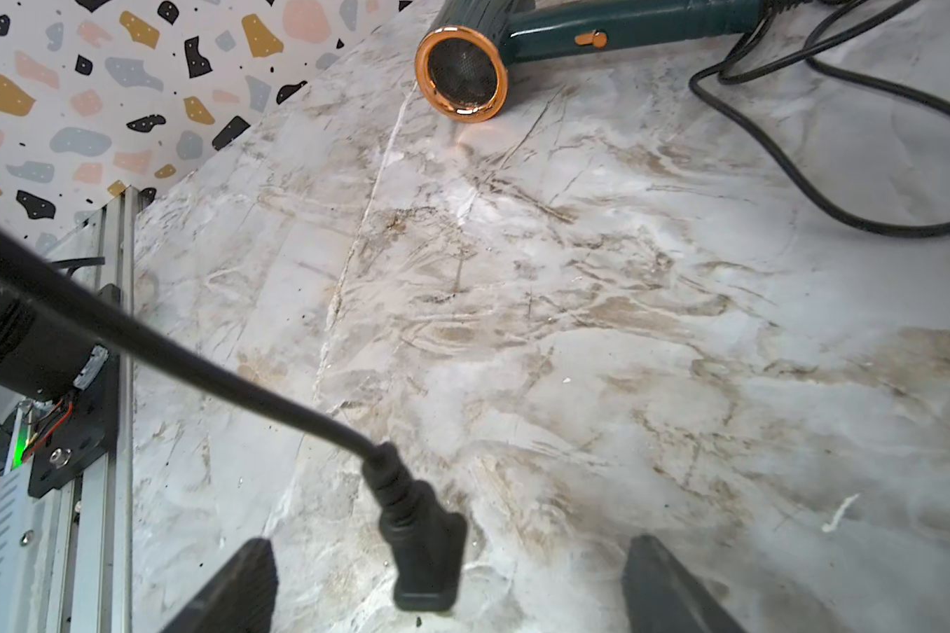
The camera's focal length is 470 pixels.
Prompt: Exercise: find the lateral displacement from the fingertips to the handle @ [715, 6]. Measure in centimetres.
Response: 16.3cm to the right.

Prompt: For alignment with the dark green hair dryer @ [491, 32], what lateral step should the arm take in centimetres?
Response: 2.6cm to the right.

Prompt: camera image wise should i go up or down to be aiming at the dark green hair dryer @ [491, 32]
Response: Up.

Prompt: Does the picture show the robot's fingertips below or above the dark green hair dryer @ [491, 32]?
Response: Below.

